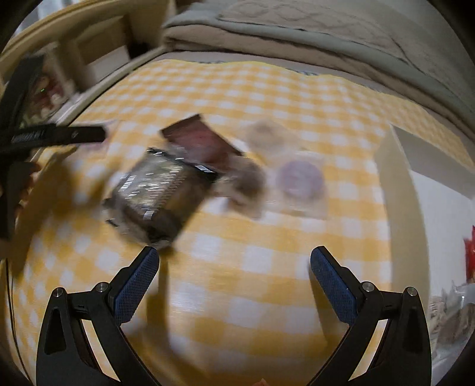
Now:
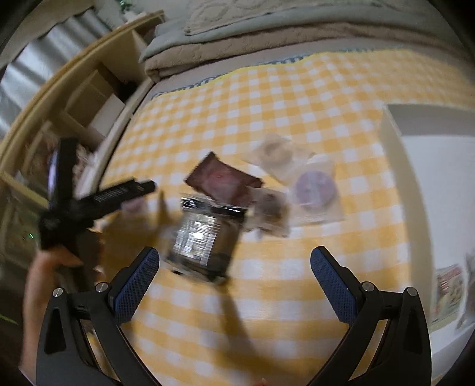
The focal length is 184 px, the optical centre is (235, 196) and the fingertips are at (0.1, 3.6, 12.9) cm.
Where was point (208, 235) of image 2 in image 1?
[164, 184]
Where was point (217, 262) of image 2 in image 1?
[165, 222]
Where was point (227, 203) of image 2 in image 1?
[199, 162]
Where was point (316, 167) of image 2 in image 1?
[307, 160]
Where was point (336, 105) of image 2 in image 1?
[338, 119]
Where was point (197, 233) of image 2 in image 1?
[153, 180]
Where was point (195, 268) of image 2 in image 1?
[136, 219]
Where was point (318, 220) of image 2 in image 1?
[301, 210]
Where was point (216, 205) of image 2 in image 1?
[186, 160]
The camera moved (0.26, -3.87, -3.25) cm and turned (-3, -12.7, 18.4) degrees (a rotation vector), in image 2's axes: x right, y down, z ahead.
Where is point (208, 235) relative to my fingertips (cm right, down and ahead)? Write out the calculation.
In image 1: (164, 184)
Lens distortion: small
Corrected for the turn = (164, 184) rotated by (3, 12.7, -18.4) degrees = (205, 191)
Disparity in y = 191 - 235 = -44 px
Pixels from centre = 191 - 196 = -5 px
Depth = (focal length * move down - pixels from centre * move ahead) / disparity = (184 * (-3.87) - (-5) * (-3.25)) / (-44) = (-712.08 - 16.25) / (-44) = -728.33 / (-44) = 16.6 cm
Right of the camera = (x - centre x) * depth / focal length = (208 - 235) * 16.6 / 184 = -2.4 cm
Down from the camera = (y - centre y) * depth / focal length = (235 - 196) * 16.6 / 184 = 3.5 cm
From the fingertips = (right, down, depth) - fingertips = (-2.4, 3.5, 16.6) - (0.1, 3.6, 12.9) = (-2.5, -0.1, 3.7) cm
Between the fingers? no
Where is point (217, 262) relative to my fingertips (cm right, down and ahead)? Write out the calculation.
In image 1: (165, 222)
Lens distortion: small
Corrected for the turn = (165, 222) rotated by (3, 12.7, -18.4) degrees = (218, 225)
Disparity in y = 225 - 262 = -37 px
Pixels from centre = 225 - 196 = 29 px
Depth = (focal length * move down - pixels from centre * move ahead) / disparity = (184 * (-3.87) - 29 * (-3.25)) / (-37) = (-712.08 - (-94.25)) / (-37) = -617.83 / (-37) = 16.7 cm
Right of the camera: about -1.7 cm
Down from the camera: about 6.3 cm
From the fingertips = (right, down, depth) - fingertips = (-1.7, 6.3, 16.7) - (0.1, 3.6, 12.9) = (-1.8, 2.7, 3.8) cm
Between the fingers? no
